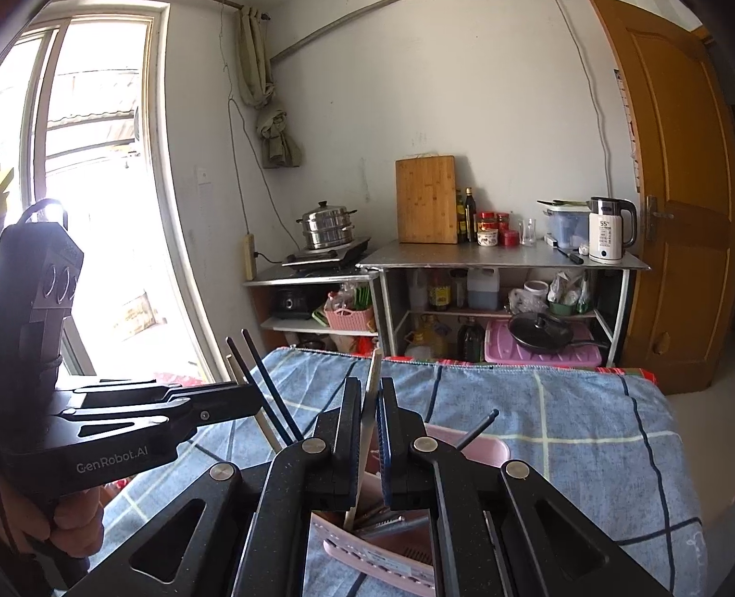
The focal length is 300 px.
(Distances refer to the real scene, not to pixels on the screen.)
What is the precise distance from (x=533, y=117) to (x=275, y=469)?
157.7 cm

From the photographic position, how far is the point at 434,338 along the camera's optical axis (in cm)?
149.3

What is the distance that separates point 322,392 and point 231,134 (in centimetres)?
141.6

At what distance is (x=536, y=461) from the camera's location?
0.268 m

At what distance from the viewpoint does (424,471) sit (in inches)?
2.70

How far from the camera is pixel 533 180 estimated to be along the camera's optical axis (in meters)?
1.175

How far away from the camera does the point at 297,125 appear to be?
4.915ft

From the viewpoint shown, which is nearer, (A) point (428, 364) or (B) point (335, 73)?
(A) point (428, 364)

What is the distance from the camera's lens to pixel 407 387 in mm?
454

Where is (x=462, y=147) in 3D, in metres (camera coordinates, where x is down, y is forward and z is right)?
(-0.741, 1.257, 0.459)

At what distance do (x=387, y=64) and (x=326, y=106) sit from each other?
0.423 m

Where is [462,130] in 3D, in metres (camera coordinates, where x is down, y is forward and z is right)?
(-0.821, 1.225, 0.459)

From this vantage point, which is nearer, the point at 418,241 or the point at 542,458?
the point at 542,458

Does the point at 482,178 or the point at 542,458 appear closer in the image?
the point at 542,458

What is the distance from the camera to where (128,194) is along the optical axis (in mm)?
2370

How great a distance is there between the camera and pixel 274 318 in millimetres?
1546

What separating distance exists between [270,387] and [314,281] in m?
1.062
